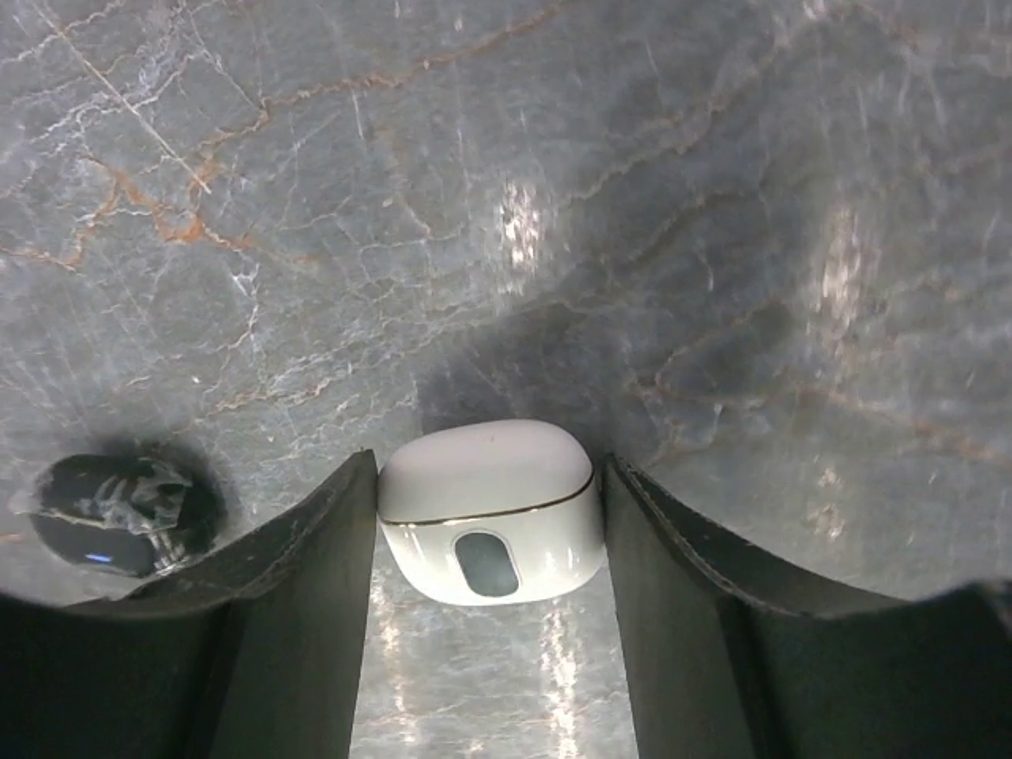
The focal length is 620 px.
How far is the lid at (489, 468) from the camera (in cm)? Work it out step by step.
True size ≈ 4.6 cm
Edges: (379, 487), (585, 452)
Size in pixels = √((585 − 379)² + (487 − 452)²) = 209 px
Depth = focal length × true size / size in pixels = 620 × 4.6 / 209 = 13.6 cm
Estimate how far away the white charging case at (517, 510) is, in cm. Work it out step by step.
True size ≈ 4.8 cm
Edges: (382, 527), (598, 500)
Size in pixels = √((598 − 382)² + (527 − 500)²) = 218 px
Depth = focal length × true size / size in pixels = 620 × 4.8 / 218 = 13.7 cm
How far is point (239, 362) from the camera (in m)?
0.178
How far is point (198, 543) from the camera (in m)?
0.189
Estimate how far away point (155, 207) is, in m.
0.167
